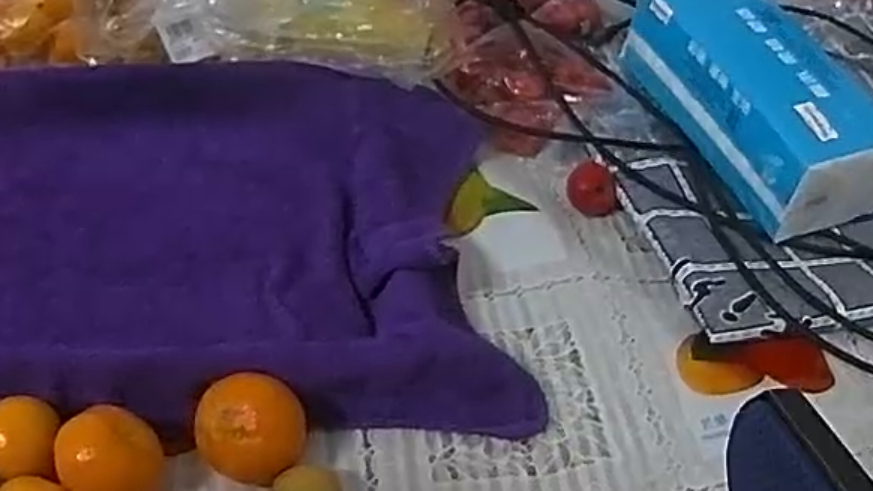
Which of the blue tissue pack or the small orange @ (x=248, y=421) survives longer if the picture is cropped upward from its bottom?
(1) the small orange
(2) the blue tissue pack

(2)

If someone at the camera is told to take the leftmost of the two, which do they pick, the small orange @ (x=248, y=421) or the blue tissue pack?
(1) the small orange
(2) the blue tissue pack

(1)

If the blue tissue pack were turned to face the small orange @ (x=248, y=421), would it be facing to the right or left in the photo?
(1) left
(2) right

(1)

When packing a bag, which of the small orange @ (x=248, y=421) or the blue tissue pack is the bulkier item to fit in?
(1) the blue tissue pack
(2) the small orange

(1)

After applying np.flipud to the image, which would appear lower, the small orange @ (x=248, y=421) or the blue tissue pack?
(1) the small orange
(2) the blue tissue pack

(2)

